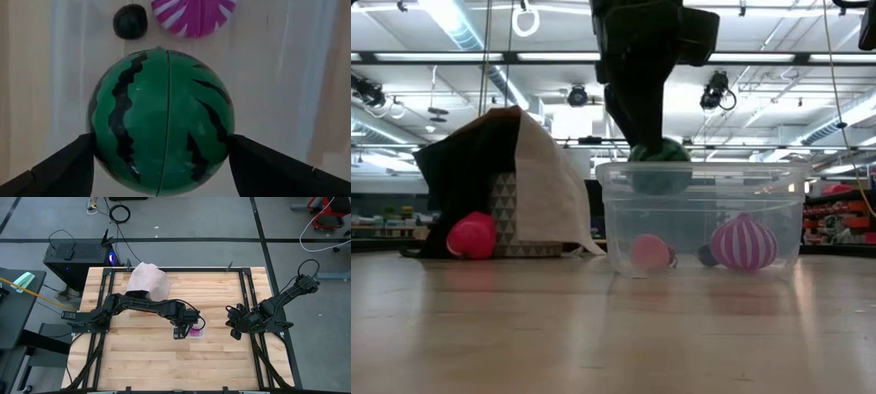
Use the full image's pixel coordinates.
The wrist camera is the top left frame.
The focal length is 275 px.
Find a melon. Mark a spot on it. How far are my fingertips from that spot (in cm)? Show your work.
Where the fingertips would meet: at (163, 151), depth ~ 11.0 cm
Melon: at (160, 122), depth ~ 9.1 cm
Ahead = object depth - fingertip depth = 9.1 - 11.0 = -1.9 cm
Right of the fingertips ~ -0.3 cm
Down from the fingertips ~ -1.3 cm
Total distance = sqrt(ahead**2 + right**2 + down**2) = sqrt((-1.9)**2 + (-0.3)**2 + (-1.3)**2) = 2.3 cm
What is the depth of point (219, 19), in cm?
16.6
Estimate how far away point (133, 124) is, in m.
0.09
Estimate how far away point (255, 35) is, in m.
0.20
